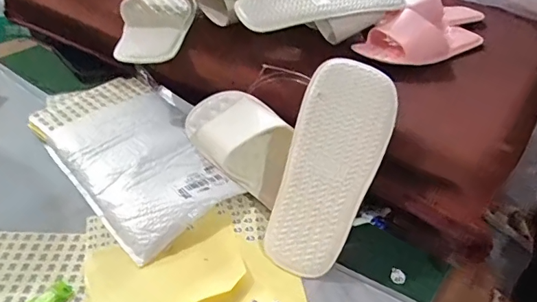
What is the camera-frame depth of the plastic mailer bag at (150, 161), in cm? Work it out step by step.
Edge pixels: (49, 96), (166, 246)
Real size across the view ≈ 27.0 cm
Size in pixels = √((166 − 49)² + (246 − 96)²) = 190 px
Focal length ≈ 460 px
Distance = focal length × real size ÷ size in pixels = 460 × 27.0 ÷ 190 = 65.4 cm
